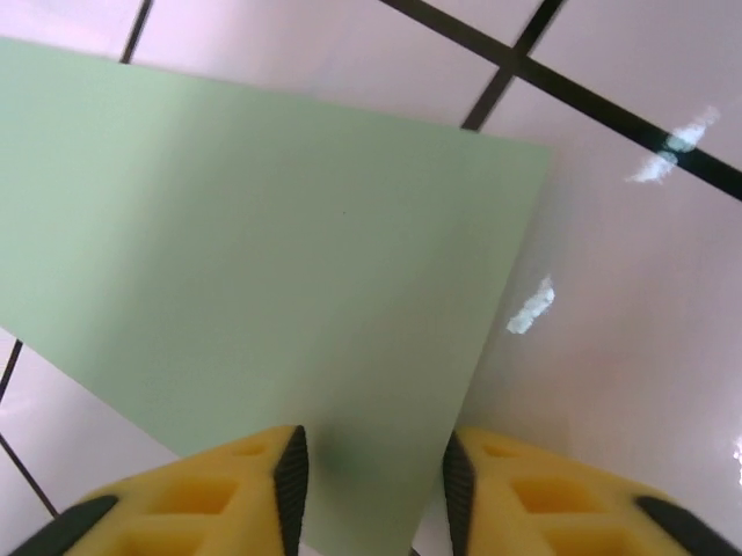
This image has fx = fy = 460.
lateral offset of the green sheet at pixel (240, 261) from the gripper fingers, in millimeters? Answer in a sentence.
Measured sideways from the fingers, the position of the green sheet at pixel (240, 261) is 35 millimeters left.

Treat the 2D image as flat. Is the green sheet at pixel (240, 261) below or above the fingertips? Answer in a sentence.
In the 2D image, the green sheet at pixel (240, 261) is above the fingertips.

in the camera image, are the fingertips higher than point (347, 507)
Yes.

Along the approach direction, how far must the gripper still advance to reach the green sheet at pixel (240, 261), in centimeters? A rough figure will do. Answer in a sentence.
In the gripper's forward direction, the gap from the tips to the green sheet at pixel (240, 261) measures 4 centimeters.

